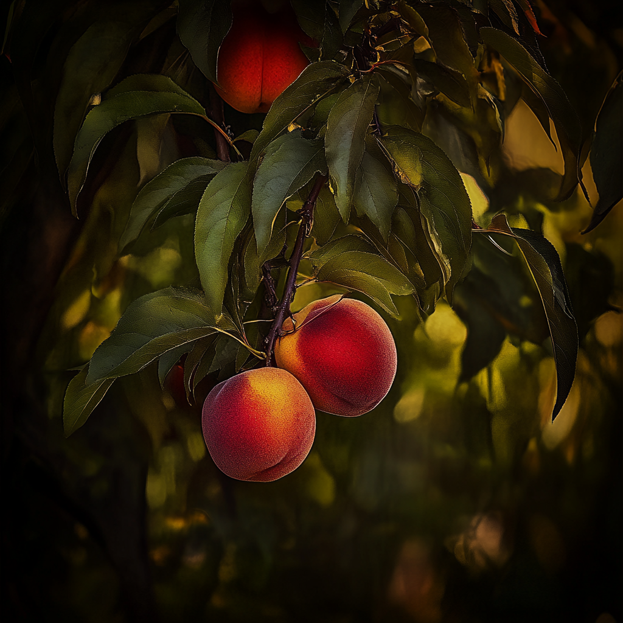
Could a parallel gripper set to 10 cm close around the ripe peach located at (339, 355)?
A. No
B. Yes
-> B.
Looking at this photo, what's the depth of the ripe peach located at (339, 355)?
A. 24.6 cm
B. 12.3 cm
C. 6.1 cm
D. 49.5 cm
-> D.
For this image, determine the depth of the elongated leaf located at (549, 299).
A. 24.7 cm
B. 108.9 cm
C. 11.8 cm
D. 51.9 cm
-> D.
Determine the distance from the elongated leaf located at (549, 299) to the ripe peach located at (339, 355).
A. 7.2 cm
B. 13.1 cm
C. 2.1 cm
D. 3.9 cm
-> B.
